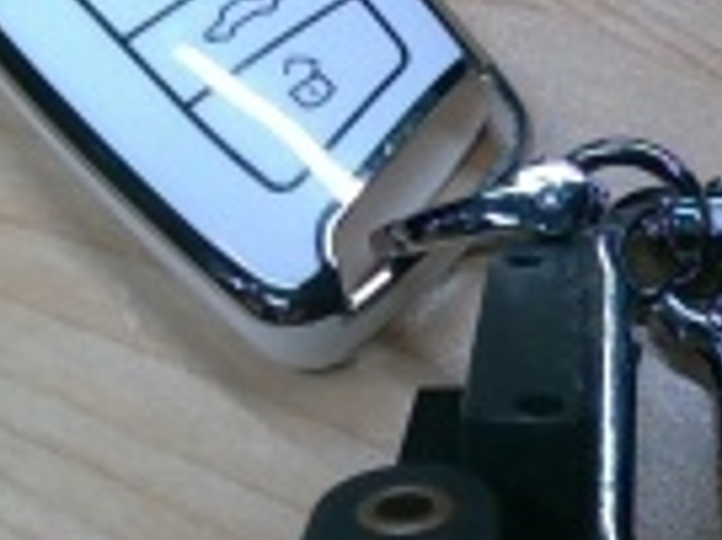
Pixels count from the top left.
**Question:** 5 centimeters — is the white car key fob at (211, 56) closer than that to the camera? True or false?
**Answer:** False.

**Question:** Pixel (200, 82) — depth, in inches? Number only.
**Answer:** 4.6

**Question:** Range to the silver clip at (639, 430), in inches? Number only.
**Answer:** 3.8

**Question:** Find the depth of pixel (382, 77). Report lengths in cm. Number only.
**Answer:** 11.4

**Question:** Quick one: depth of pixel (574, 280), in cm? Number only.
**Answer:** 8.8

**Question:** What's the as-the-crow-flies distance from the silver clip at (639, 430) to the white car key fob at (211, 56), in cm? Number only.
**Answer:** 5.5

